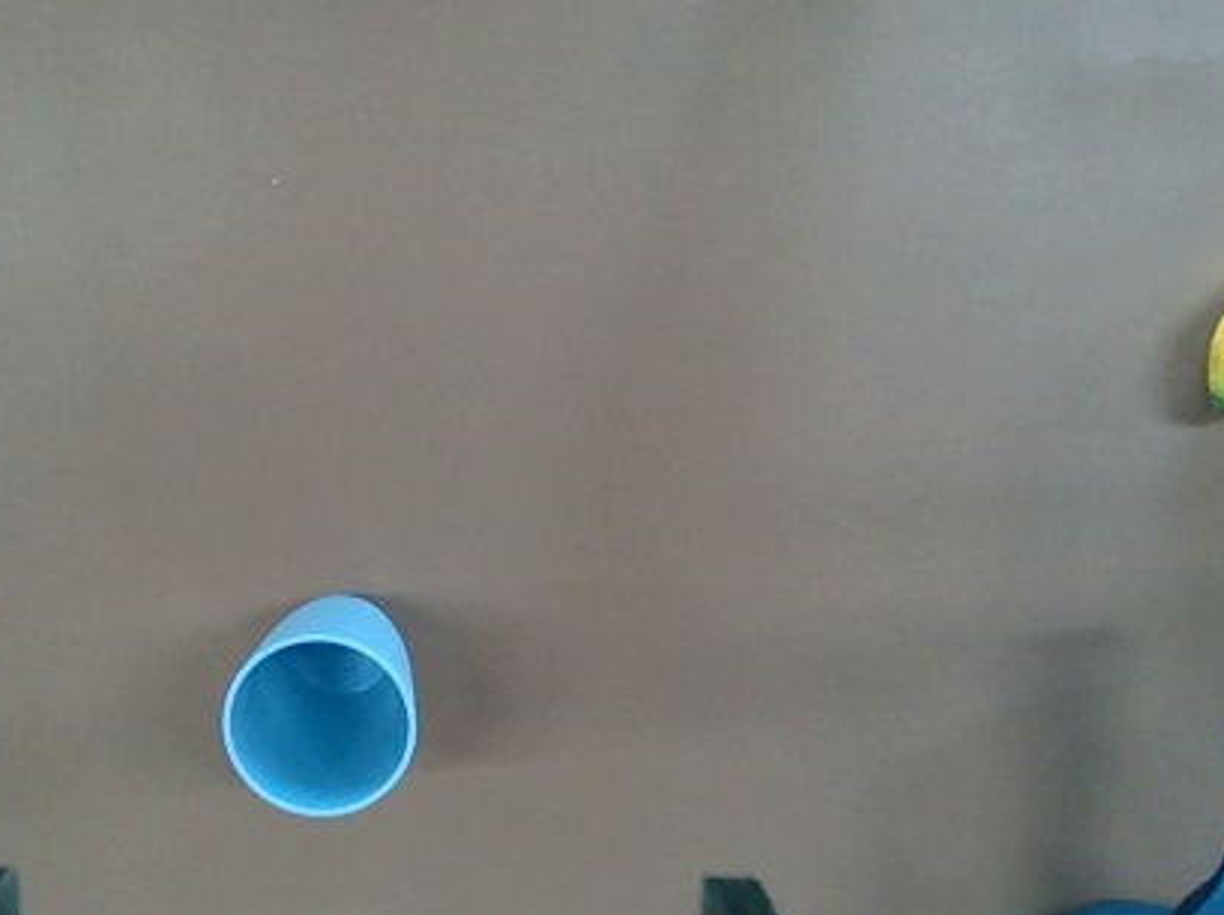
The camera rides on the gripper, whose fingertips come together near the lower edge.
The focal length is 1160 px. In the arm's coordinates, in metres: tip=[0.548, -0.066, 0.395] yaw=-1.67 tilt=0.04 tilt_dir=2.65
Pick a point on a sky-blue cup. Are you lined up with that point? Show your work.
Sky-blue cup: pixel (315, 716)
Spot straight below the gripper: (427, 485)
Gap right in the picture ≈ -0.054 m
Gap up in the picture ≈ -0.105 m
Picture right, in the arm's axes = (cos(yaw), sin(yaw)) = (cos(-1.67), sin(-1.67)) = (-0.099, -0.995)
Picture up, in the arm's axes = (-sin(yaw), cos(yaw)) = (0.995, -0.099)
Move = gap right · picture right + gap up · picture up = -0.054 · (-0.099, -0.995) + (-0.105) · (0.995, -0.099) = (-0.099, 0.064) m
Target = tip + move = (0.548, -0.066) + (-0.099, 0.064) = (0.449, -0.002) m
Length of the move = √((-0.099)² + 0.064²) = 0.118 m
Lined up (within 0.02 m)? 0.118 ≥ 0.02, so no
